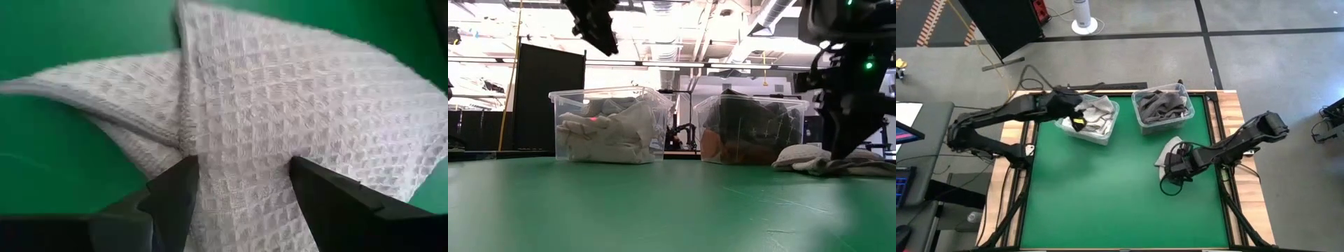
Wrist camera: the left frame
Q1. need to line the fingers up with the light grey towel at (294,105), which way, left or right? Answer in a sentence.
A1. With respect to the fingers, the light grey towel at (294,105) is located on the right.

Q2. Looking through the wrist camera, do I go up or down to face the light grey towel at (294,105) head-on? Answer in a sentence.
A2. The gripper, to aim squarely at the light grey towel at (294,105), must move in the image up.

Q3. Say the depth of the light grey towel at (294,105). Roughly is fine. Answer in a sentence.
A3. Relative to the camera, the light grey towel at (294,105) sits at a depth of 102 millimetres.

